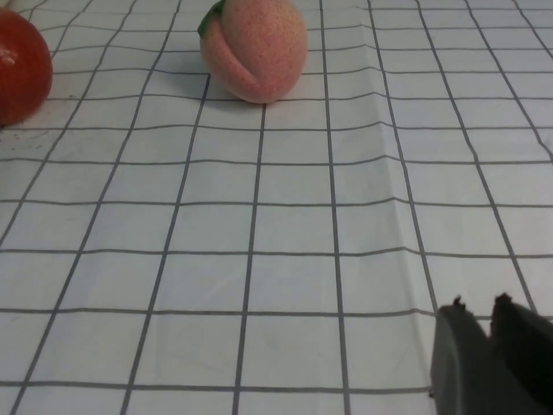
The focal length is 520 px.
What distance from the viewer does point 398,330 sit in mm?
253

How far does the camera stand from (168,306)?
0.266 metres

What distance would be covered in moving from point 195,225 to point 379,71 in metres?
0.220

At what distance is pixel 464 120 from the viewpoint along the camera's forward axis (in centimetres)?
37.9

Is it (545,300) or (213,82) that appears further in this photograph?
(213,82)

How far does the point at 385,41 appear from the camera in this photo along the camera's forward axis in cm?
47.3

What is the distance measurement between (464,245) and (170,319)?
16.5 cm

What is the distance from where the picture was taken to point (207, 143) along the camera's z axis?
0.367 m

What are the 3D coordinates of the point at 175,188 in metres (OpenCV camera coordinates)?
(-0.065, -0.012, 0.334)

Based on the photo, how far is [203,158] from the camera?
355 mm

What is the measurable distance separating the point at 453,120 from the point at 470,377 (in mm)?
325

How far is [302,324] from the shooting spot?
0.842 feet

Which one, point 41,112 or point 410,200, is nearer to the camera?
point 410,200

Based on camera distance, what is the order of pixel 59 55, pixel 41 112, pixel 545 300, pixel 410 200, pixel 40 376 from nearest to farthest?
pixel 40 376 → pixel 545 300 → pixel 410 200 → pixel 41 112 → pixel 59 55

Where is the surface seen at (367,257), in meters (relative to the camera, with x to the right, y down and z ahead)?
(0.050, 0.027, 0.287)

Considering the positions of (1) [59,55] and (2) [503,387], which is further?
(1) [59,55]

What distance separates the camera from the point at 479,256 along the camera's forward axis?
28.6 centimetres

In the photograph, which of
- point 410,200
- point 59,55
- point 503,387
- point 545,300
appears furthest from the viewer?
point 59,55

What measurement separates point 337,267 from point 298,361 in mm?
61

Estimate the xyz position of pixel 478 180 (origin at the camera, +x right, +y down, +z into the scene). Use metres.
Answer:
(0.127, -0.017, 0.332)

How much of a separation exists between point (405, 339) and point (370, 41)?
1.015 ft

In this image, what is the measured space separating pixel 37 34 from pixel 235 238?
0.217 meters

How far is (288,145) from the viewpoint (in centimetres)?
36.4
